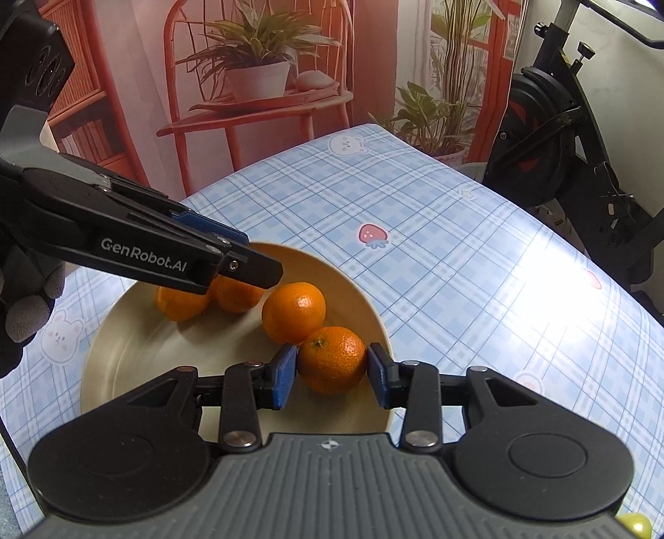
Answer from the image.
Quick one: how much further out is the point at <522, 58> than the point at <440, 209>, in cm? The point at <522, 58> sits 38.3 centimetres further back.
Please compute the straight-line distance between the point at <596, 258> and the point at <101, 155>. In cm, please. 125.5 centimetres
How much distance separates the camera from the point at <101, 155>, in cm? Roughly 50.7 centimetres from the viewpoint.
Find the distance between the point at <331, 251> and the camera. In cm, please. Roughly 21.7 centimetres from the viewpoint.
